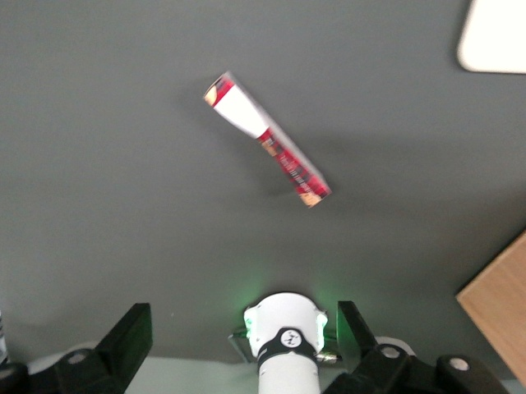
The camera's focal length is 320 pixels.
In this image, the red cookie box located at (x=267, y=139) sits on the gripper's right.
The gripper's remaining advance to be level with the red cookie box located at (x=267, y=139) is 34.2 cm.
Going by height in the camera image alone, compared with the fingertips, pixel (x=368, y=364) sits lower.
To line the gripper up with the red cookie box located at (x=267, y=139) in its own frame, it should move 1.7 cm to the right and 9.1 cm up.
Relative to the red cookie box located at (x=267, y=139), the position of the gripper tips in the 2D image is lower.
